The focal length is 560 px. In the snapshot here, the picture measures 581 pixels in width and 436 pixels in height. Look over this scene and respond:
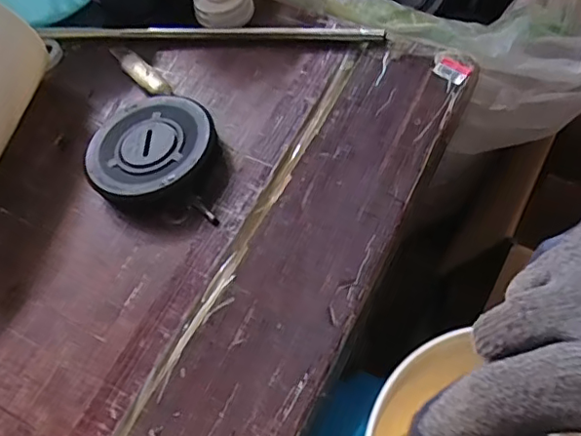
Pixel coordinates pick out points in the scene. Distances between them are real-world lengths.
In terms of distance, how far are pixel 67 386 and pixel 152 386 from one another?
0.076 m

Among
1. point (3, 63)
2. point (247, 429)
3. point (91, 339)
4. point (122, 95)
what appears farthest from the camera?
point (122, 95)

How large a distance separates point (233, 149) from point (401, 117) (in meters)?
0.182

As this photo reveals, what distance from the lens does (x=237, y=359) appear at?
48.4 cm

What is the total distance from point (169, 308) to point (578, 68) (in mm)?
545

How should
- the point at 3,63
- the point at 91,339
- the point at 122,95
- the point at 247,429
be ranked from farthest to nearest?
the point at 122,95
the point at 3,63
the point at 91,339
the point at 247,429

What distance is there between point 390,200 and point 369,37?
0.218 m

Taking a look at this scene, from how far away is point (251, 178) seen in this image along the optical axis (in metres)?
0.570

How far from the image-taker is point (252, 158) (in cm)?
58.2

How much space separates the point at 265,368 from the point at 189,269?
120mm

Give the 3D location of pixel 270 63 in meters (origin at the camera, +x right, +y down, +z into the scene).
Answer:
(-0.023, -0.177, 0.647)

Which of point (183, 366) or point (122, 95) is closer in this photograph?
point (183, 366)

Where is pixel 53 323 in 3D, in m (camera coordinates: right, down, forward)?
(-0.216, 0.096, 0.528)

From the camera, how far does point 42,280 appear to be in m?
0.553

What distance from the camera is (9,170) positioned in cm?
62.3

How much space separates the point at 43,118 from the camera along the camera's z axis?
651 mm

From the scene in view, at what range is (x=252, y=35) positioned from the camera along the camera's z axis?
25.91 inches

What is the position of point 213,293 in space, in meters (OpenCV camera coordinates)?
(-0.069, 0.068, 0.516)

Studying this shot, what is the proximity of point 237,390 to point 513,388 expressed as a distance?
1.101 feet

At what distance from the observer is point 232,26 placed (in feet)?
2.167

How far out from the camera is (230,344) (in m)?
0.491

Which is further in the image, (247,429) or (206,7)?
(206,7)

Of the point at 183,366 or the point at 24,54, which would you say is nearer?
the point at 183,366
